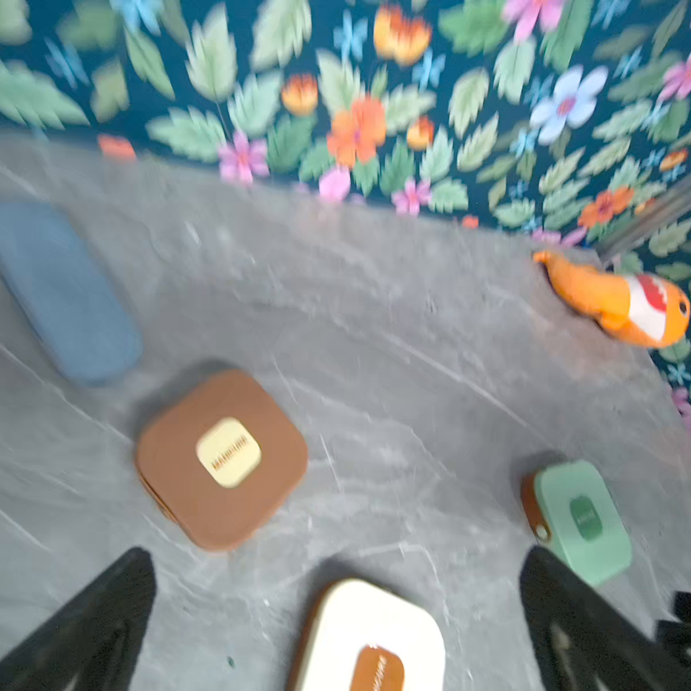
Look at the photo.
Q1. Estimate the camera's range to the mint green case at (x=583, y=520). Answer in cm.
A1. It's roughly 41.0 centimetres from the lens.

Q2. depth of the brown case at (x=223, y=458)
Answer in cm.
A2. Around 28.9 centimetres.

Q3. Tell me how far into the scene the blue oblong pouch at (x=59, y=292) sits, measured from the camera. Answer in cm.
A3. I'd say 28.8 centimetres.

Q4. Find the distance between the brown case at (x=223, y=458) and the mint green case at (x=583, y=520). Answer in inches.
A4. Straight line: 14.9 inches.

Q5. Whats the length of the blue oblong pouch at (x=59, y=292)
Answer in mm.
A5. Somewhere around 164 millimetres.

